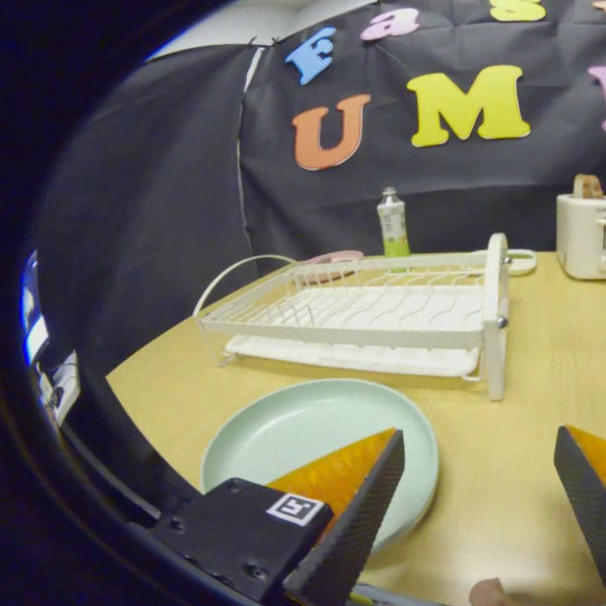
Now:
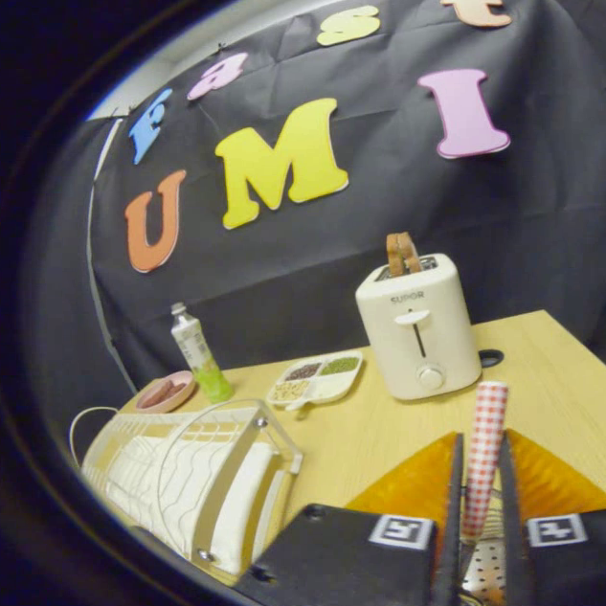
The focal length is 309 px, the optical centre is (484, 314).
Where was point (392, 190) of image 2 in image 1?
[568, 147]
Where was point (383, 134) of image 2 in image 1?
[559, 104]
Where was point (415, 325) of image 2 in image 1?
[605, 227]
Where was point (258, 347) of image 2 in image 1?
[425, 240]
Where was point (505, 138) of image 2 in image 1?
out of view
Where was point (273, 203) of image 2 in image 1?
[462, 134]
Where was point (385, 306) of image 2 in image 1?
[588, 211]
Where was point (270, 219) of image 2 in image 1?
[455, 146]
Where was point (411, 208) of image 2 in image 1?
[576, 162]
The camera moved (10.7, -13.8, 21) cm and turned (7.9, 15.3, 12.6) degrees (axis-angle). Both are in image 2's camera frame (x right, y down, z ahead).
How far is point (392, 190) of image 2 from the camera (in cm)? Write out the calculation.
In image 1: (568, 147)
Lens distortion: too large to triangulate
Depth by eye: about 55.0 cm
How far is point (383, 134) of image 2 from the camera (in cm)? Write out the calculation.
In image 1: (559, 104)
Lens distortion: too large to triangulate
Depth by eye: about 50.6 cm
